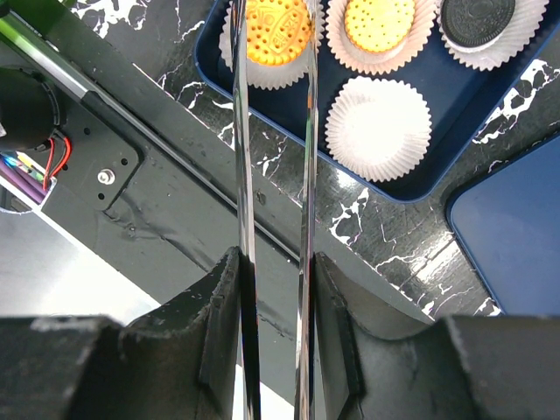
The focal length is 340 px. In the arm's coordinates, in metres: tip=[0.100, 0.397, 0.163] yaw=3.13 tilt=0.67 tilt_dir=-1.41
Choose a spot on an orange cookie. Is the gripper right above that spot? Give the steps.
Orange cookie: at (378, 24)
Where the gripper would land: (304, 200)
Offset right in the image ≈ 0.053 m
Offset up in the image ≈ 0.131 m
Image right, in the arm's axes = (cos(yaw), sin(yaw)) = (cos(3.13), sin(3.13)) = (-1.000, 0.012)
Image up, in the arm's axes = (-sin(yaw), cos(yaw)) = (-0.012, -1.000)
Move = offset right · image right + offset up · image up = 0.053 · (-1.000, 0.012) + 0.131 · (-0.012, -1.000) = (-0.055, -0.130) m
Goal = tip + move = (0.100, 0.397) + (-0.055, -0.130) = (0.045, 0.267) m
Distance to move = √((-0.055)² + (-0.130)²) = 0.141 m
Lined up (within 0.02 m)? 0.141 ≥ 0.02, so no
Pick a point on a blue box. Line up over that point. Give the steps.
Blue box: at (461, 95)
Where the gripper would land: (304, 200)
Offset right in the image ≈ 0.120 m
Offset up in the image ≈ 0.082 m
Image right, in the arm's axes = (cos(yaw), sin(yaw)) = (cos(3.13), sin(3.13)) = (-1.000, 0.012)
Image up, in the arm's axes = (-sin(yaw), cos(yaw)) = (-0.012, -1.000)
Move = offset right · image right + offset up · image up = 0.120 · (-1.000, 0.012) + 0.082 · (-0.012, -1.000) = (-0.121, -0.081) m
Goal = tip + move = (0.100, 0.397) + (-0.121, -0.081) = (-0.021, 0.316) m
Distance to move = √((-0.121)² + (-0.081)²) = 0.146 m
Already lined up (within 0.02 m)? 0.146 ≥ 0.02, so no
